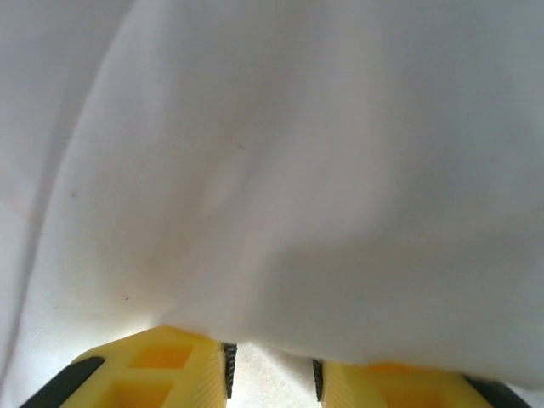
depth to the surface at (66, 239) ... 8.9 cm
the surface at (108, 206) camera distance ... 8.0 cm
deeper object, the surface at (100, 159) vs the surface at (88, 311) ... the surface at (88, 311)
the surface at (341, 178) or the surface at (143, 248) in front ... the surface at (341, 178)
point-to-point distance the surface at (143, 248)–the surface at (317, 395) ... 5.9 cm
